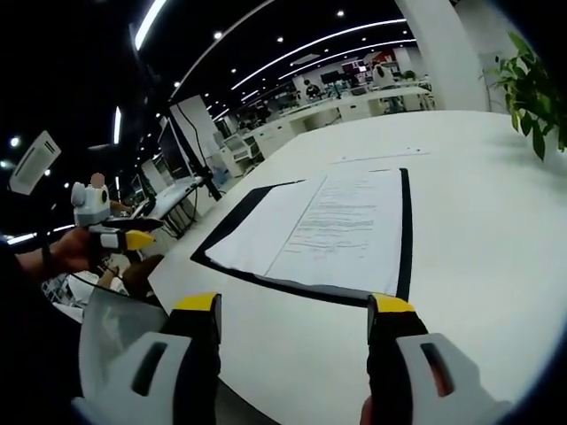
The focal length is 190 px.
Q1. How far does the camera sit from point 246,359? Roughly is fine.
A1. 178 mm

Q2. What depth does the camera see point 290,251 at? Roughly is fine.
A2. 295 mm

Q3. Looking at this photo, what's the depth of point 345,114? Roughly is fine.
A3. 2047 mm

Q4. Could you estimate how far point 328,347 is from the camera? Roughly is fine.
A4. 160 mm

Q5. Who's closer to the camera, point 239,80 or point 292,270?
A5. point 292,270

Q6. Depth of point 236,170 from the viewer? Roughly is fine.
A6. 3542 mm

Q7. What's the distance between point 236,170 and point 290,251? Roughly is fine.
A7. 3559 mm

